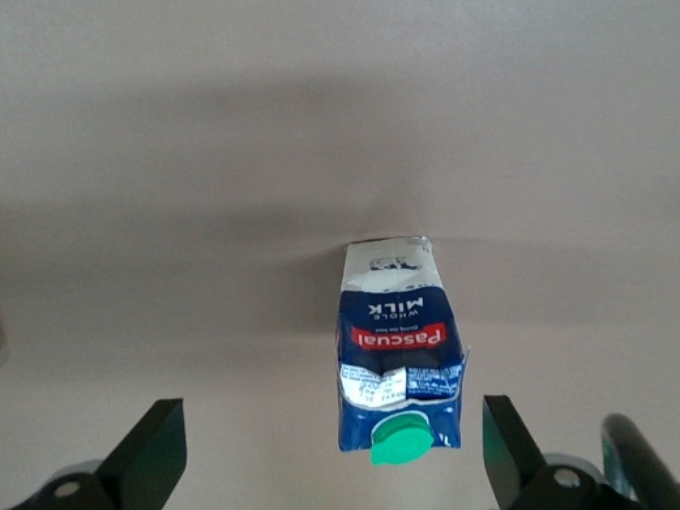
I need to center on the milk seen at (397, 351). Shift left or right? Answer in JSON.
Answer:
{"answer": "right"}
In gripper-forward terms, how far away is the milk seen at (397, 351) from the tips? [cm] Answer in JSON.
Answer:
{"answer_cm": 11.0}
